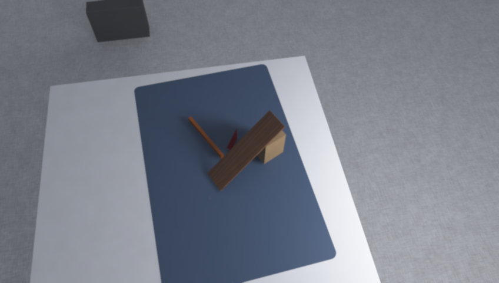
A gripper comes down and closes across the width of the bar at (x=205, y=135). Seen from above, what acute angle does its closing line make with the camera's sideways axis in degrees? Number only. 40
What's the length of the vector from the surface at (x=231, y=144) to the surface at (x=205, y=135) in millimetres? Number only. 87
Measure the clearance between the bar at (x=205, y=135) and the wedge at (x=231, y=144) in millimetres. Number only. 25
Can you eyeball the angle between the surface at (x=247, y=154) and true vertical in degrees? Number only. 58
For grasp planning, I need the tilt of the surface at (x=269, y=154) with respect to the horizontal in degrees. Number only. 90
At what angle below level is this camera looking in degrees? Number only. 58
